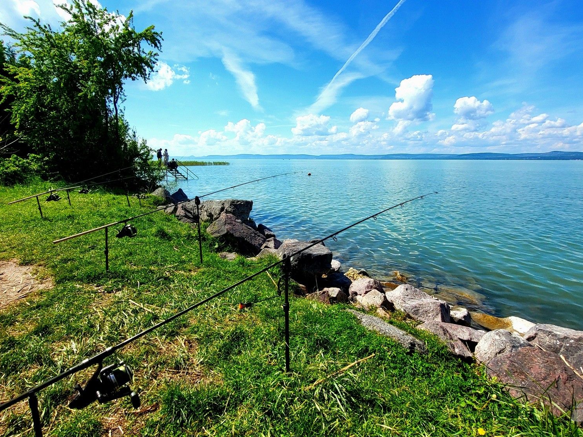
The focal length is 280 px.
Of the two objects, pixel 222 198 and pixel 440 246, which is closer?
pixel 440 246

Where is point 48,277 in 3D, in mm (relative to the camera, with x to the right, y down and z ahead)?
(-5796, 1400, 6591)

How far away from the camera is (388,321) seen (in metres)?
6.38

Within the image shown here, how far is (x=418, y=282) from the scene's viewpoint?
1154 cm

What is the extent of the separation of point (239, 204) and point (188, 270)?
31.6 ft

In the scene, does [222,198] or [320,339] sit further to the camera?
[222,198]

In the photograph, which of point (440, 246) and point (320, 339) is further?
point (440, 246)

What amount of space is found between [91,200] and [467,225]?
23.3m

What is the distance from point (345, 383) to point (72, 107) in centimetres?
2417

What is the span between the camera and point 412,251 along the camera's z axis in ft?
48.8

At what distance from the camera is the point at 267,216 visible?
75.0ft

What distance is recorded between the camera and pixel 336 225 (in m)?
19.6

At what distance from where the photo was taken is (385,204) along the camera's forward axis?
89.1 ft

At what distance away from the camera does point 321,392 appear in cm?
392

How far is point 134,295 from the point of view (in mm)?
6108

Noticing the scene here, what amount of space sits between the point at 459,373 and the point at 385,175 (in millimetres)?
63934

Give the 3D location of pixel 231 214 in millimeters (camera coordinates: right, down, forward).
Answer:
(-3190, -217, 14974)

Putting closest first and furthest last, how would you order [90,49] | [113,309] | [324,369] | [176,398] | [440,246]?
[176,398] → [324,369] → [113,309] → [440,246] → [90,49]

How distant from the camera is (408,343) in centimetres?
504

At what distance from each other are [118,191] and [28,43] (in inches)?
440

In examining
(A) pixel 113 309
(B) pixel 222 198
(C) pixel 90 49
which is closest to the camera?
(A) pixel 113 309

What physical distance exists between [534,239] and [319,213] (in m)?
13.3

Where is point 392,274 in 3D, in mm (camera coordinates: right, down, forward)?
(4259, 2382, 12238)
